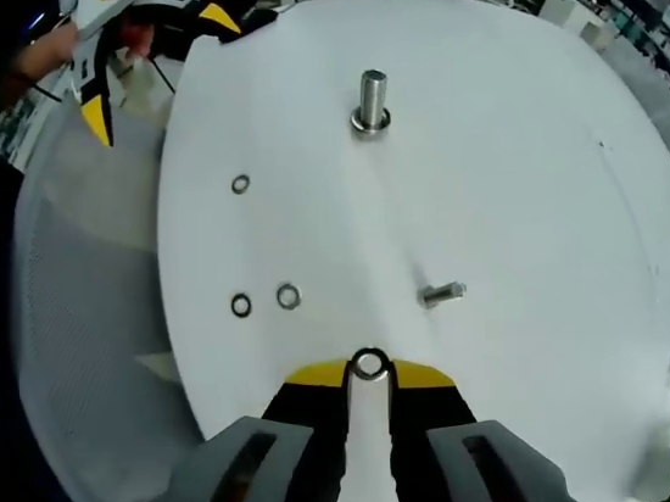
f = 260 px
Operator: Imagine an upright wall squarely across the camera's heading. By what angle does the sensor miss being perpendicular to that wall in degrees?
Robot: 16 degrees
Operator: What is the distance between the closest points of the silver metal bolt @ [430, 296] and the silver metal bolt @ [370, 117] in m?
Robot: 0.131 m
